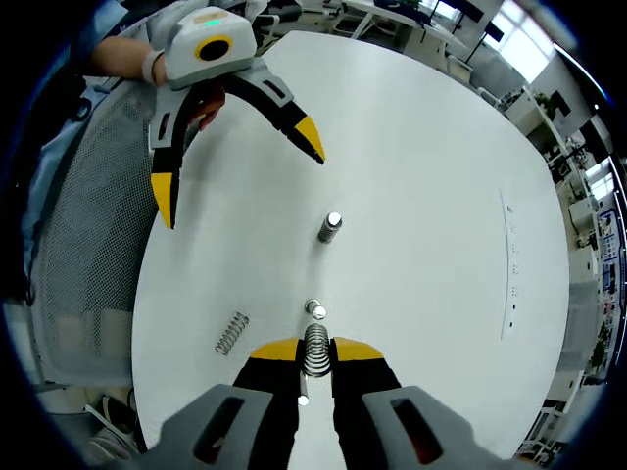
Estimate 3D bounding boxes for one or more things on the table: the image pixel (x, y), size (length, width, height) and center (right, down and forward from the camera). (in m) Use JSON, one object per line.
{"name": "metal cylinder", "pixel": [332, 222], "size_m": [0.016, 0.015, 0.059], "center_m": [0.015, -0.004, 0.206]}
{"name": "metal cylinder", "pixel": [313, 306], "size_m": [0.015, 0.014, 0.059], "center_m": [0.001, 0.069, 0.185]}

